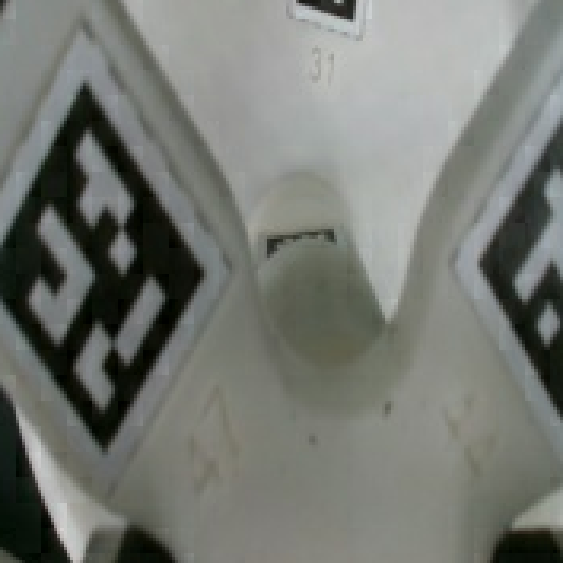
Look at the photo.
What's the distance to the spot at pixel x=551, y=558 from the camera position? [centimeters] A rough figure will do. 7
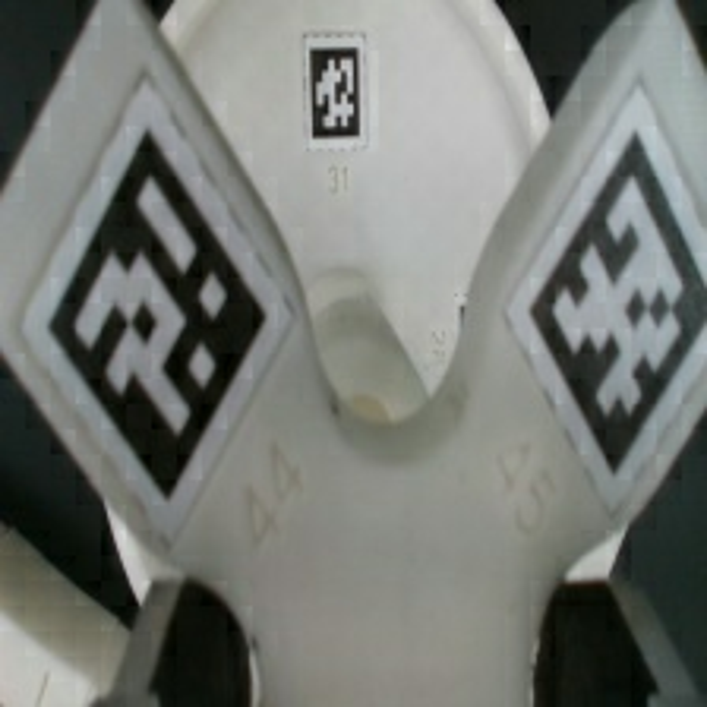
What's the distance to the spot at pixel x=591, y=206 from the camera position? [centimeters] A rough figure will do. 7
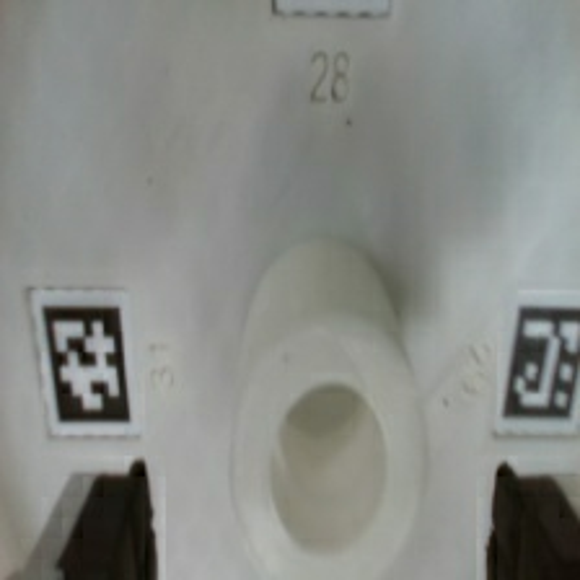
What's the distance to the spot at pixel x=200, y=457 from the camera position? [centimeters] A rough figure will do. 12
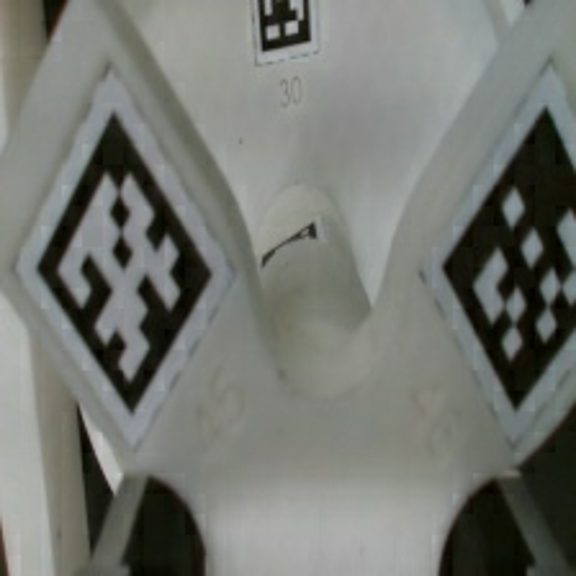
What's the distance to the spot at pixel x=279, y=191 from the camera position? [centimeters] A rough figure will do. 17
